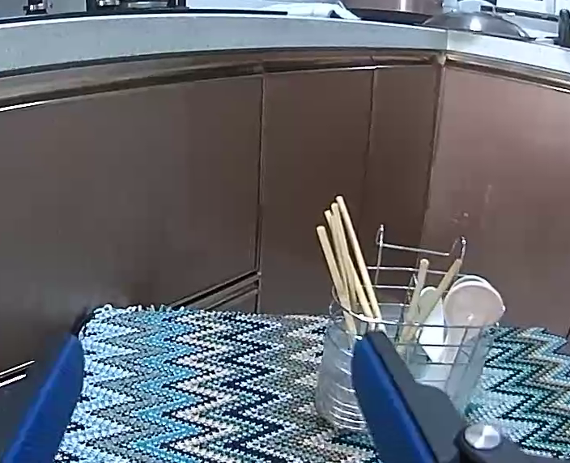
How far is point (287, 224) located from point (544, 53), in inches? It's about 26.3 inches.
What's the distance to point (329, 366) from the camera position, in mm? Around 413 millimeters.
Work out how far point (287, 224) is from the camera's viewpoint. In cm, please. The depth is 80.7 centimeters.
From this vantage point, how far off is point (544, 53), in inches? Depth: 35.7 inches.
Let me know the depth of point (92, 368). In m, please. Maybe 0.477 meters.
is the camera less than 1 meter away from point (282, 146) yep
